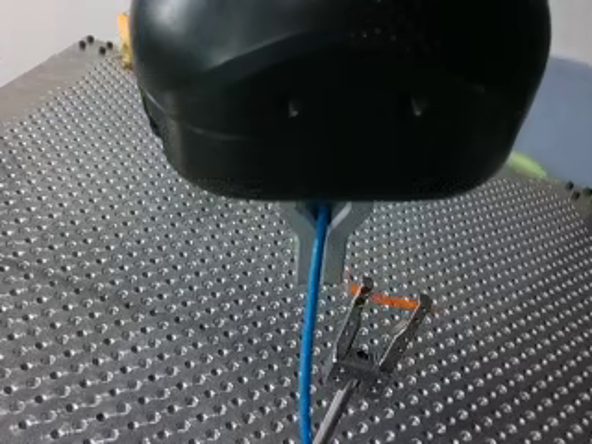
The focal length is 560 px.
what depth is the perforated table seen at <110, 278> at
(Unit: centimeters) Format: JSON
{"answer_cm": 45.1}
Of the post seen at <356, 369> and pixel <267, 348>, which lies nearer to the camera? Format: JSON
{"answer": "post seen at <356, 369>"}
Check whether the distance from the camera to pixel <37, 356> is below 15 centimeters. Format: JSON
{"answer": false}
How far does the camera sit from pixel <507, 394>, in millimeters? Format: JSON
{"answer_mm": 470}
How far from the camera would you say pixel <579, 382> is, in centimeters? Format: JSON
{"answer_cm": 51.5}
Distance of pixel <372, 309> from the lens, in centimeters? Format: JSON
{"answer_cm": 51.4}
